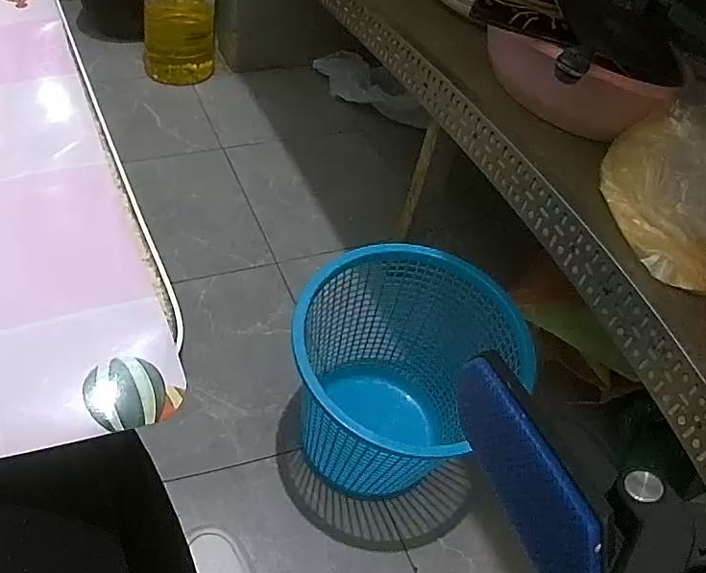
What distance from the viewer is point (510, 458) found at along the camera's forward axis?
0.098 m

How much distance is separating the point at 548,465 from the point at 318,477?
644 mm

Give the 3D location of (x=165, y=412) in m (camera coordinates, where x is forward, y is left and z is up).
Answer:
(0.206, 0.066, -0.047)

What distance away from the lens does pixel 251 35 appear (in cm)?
118.3

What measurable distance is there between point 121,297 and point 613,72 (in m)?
0.493

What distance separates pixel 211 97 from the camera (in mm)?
1166

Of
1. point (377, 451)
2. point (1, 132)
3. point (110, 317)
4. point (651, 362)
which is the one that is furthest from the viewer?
point (377, 451)

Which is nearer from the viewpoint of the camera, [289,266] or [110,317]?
[110,317]

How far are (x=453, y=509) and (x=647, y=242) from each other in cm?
39.6

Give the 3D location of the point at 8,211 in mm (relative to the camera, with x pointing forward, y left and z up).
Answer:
(246, 163, 33)

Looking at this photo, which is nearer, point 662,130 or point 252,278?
point 662,130

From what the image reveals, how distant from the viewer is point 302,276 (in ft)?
2.933

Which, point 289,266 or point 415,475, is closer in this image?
point 415,475

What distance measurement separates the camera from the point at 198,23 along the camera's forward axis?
3.659 ft

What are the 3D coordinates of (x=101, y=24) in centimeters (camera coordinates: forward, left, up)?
(123.6, 59.4, 63.4)

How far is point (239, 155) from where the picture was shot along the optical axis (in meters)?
1.053

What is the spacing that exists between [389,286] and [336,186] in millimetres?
403

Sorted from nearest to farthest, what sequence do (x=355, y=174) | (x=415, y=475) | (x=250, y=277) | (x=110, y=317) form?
(x=110, y=317) < (x=415, y=475) < (x=250, y=277) < (x=355, y=174)

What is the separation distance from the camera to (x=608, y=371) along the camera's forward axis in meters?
0.756

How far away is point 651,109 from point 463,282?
0.281 metres

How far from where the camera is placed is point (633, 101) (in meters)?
0.524

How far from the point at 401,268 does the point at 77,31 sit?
44.45 inches

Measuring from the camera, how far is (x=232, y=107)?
3.788 feet
